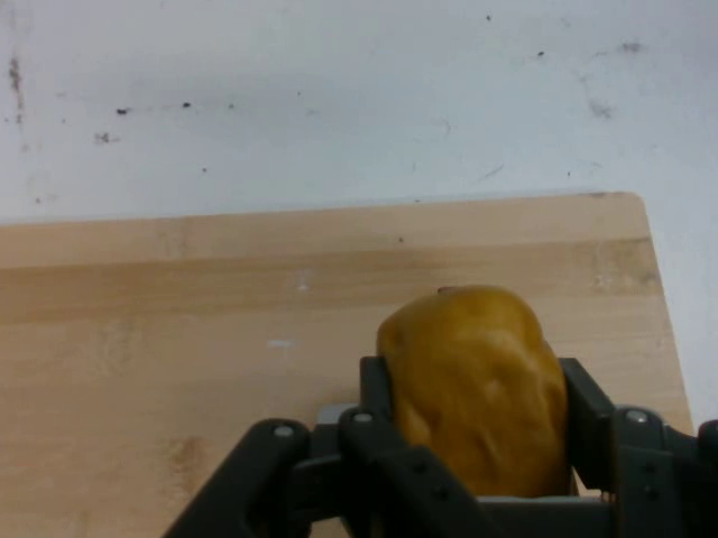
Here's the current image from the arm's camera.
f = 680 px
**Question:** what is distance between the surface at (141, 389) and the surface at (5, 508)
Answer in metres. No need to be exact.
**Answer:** 0.06m

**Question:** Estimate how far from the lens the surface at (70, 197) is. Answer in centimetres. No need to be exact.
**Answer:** 31cm

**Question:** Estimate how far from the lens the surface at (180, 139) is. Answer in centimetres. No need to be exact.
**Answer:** 31cm

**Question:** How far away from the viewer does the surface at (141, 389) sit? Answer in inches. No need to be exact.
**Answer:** 10in

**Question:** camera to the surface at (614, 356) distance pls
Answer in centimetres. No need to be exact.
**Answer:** 25cm

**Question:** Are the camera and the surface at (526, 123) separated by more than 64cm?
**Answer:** no

